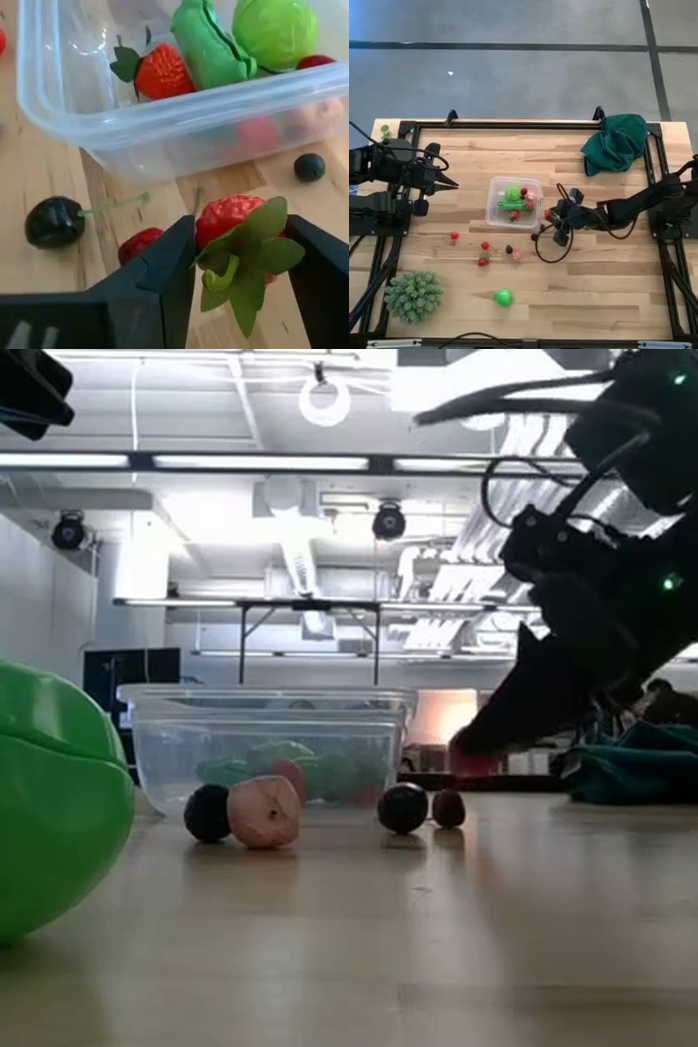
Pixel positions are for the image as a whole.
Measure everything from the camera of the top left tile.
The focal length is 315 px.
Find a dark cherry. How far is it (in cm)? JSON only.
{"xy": [53, 222], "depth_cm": 13.3}
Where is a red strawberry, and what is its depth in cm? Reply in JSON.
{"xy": [232, 225], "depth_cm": 9.8}
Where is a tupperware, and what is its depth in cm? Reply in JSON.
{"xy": [92, 126], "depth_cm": 9.6}
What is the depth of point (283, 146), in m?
0.169
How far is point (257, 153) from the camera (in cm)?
16.4
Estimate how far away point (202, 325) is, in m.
0.127
